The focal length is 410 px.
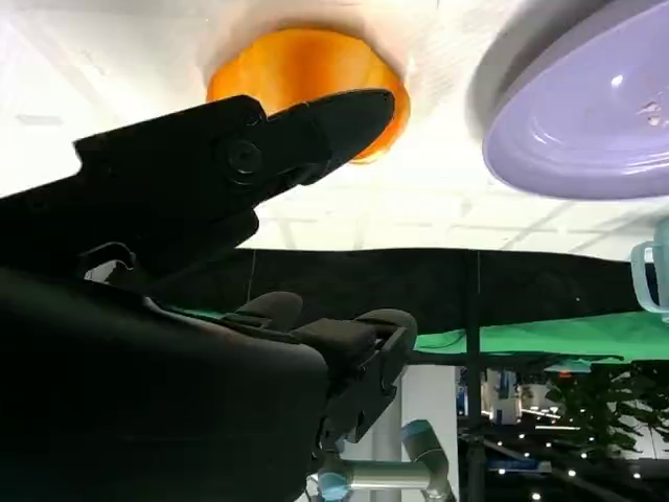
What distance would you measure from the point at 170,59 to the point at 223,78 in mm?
27

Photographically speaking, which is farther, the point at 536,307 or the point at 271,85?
the point at 536,307

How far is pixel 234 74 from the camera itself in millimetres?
193

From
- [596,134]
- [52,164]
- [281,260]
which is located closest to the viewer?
[596,134]

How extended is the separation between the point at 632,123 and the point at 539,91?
0.235ft

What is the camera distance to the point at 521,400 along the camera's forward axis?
4520 millimetres

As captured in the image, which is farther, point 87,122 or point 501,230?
point 501,230

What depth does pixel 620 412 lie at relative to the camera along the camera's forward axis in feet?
11.299

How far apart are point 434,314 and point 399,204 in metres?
0.451

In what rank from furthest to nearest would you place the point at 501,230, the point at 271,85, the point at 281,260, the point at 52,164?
the point at 281,260
the point at 501,230
the point at 52,164
the point at 271,85

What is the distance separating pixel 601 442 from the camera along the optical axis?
11.429ft

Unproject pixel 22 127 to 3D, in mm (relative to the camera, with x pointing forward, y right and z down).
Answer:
(253, -195, -80)

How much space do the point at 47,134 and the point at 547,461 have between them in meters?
5.437

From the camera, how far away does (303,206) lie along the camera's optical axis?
0.382 meters

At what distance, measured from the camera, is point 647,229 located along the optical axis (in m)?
0.409

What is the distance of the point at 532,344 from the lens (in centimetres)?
83.1

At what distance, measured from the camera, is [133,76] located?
209 millimetres

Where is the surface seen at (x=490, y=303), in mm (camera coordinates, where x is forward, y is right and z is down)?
(776, 295, 93)

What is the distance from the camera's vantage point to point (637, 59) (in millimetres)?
186

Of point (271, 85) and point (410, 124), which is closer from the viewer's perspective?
point (271, 85)

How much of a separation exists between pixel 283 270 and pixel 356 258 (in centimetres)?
13.7

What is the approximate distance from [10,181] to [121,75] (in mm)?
202

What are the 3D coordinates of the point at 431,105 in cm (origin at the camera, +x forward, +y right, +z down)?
(22.9, 5.4, -8.4)
